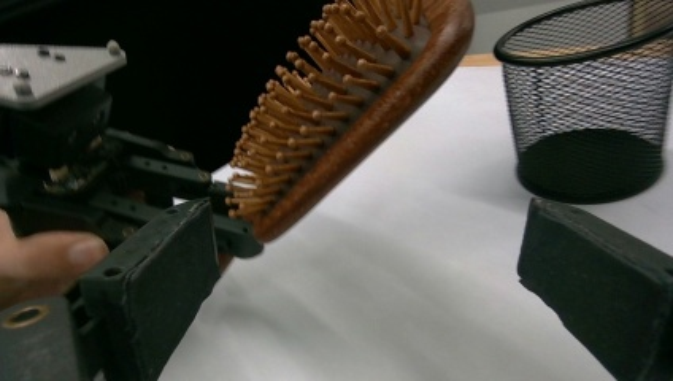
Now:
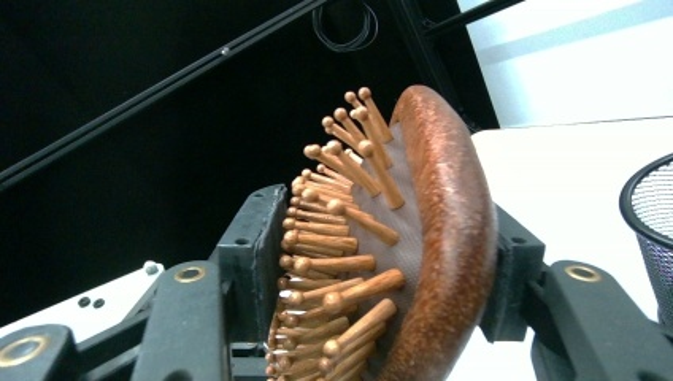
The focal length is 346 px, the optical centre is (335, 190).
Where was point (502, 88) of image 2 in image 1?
hidden
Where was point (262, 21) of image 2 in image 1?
out of view
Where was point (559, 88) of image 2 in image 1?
hidden
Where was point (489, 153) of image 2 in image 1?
hidden
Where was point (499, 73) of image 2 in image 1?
hidden
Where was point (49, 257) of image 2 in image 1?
out of view
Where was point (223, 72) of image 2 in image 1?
out of view
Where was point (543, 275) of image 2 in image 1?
on the gripper
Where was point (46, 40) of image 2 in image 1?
out of view
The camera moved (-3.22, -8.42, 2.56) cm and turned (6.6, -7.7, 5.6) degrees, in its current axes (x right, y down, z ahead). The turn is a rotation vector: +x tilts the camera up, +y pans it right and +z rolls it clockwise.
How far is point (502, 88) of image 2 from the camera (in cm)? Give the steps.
Match in image 1: hidden, so can't triangulate
Depth by eye ≈ 157.9 cm
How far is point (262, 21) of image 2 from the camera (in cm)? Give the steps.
Match in image 1: out of view, so can't triangulate
Depth by eye ≈ 121.8 cm
